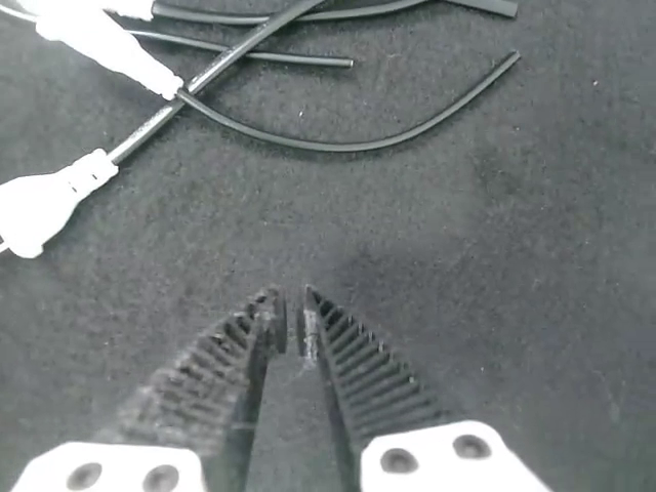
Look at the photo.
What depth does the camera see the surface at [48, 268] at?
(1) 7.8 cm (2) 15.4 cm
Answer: 2
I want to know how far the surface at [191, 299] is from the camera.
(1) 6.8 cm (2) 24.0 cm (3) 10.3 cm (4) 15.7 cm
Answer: 4
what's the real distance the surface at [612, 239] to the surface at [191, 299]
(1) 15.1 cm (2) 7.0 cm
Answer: 1
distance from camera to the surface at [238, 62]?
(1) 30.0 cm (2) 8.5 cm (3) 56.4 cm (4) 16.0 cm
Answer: 4
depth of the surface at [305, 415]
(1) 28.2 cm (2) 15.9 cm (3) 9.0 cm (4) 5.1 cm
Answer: 2
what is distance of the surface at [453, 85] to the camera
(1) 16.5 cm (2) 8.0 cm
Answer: 1
